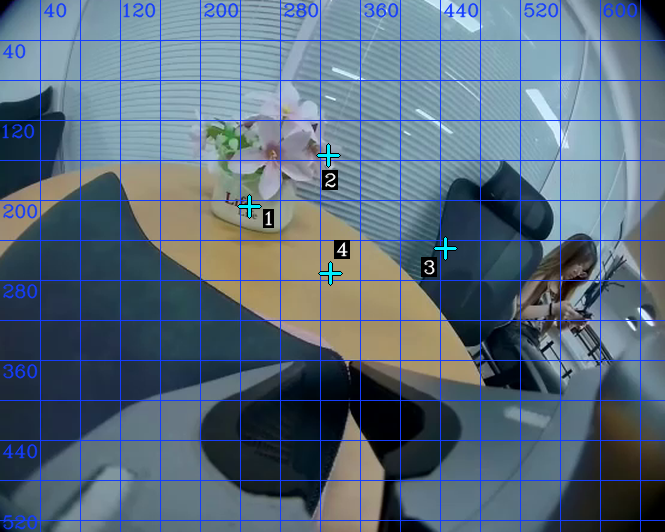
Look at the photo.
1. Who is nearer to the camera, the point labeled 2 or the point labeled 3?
The point labeled 2
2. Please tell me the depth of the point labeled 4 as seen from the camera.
22.2 centimetres
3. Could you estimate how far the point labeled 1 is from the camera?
21.9 centimetres
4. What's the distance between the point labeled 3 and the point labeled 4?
52.8 centimetres
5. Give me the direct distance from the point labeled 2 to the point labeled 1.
11.9 centimetres
